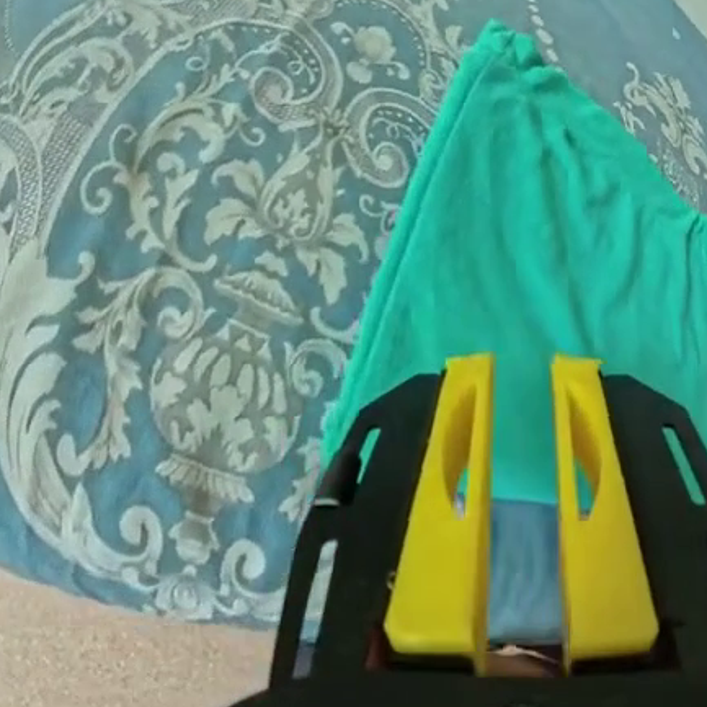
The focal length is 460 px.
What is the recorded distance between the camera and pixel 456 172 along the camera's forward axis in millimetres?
396

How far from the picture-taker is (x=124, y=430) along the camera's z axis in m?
0.291

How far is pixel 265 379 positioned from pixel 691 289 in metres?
0.597

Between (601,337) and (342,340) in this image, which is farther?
(601,337)

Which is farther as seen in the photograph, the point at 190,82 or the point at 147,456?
the point at 190,82

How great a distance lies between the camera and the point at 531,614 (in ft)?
1.192

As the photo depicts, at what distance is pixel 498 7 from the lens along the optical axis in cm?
52.0

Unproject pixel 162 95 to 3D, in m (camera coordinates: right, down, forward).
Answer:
(-0.168, -0.201, 0.339)

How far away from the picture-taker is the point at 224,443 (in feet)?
1.035

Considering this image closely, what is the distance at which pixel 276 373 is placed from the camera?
338 mm

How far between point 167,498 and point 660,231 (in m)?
0.655

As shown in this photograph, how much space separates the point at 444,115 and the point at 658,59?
70.6cm

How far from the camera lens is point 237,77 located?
1.202 ft

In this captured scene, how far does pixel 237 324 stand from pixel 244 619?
206 millimetres

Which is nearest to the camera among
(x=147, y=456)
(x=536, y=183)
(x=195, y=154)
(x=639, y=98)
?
(x=147, y=456)

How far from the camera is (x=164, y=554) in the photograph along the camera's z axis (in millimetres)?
283

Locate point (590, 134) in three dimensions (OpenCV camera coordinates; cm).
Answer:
(28.5, -29.4, 50.4)

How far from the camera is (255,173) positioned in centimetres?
36.0

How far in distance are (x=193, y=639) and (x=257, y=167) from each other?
1.025m

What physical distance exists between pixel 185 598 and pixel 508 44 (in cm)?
63.0

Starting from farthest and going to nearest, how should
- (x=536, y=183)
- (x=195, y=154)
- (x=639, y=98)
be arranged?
(x=639, y=98) > (x=536, y=183) > (x=195, y=154)

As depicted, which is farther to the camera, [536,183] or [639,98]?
[639,98]

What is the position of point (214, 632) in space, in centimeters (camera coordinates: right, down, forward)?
(-36.6, 61.7, 96.1)
